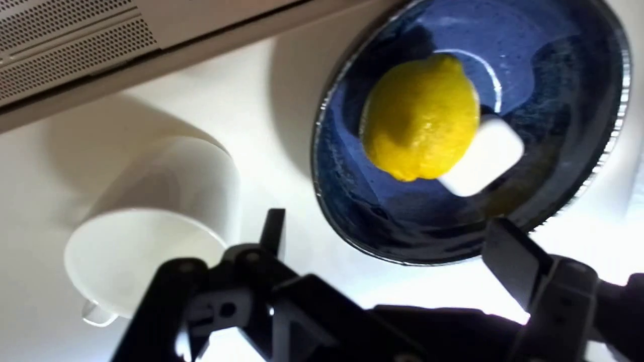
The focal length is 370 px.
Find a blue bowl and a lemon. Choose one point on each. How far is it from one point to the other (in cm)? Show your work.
Blue bowl: pixel (542, 49), depth ≈ 23.0 cm
Lemon: pixel (421, 113), depth ≈ 20.4 cm
Gap in the image plane ≈ 9.4 cm
Depth gap = 23.0 − 20.4 = 2.6 cm
Distance = √(gap in the image plane² + depth gap²) = √(9.4² + 2.6²) = 9.8 cm
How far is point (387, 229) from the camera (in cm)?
29.1
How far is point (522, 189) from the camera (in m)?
0.27
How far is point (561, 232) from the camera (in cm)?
37.3
